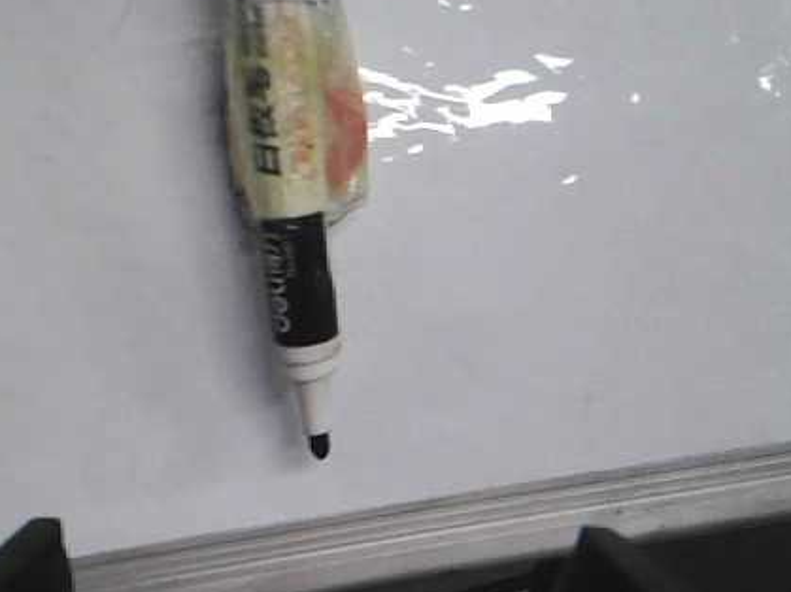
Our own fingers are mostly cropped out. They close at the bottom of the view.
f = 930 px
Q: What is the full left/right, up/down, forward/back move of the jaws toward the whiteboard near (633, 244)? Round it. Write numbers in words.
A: right three inches / up zero inches / forward five inches
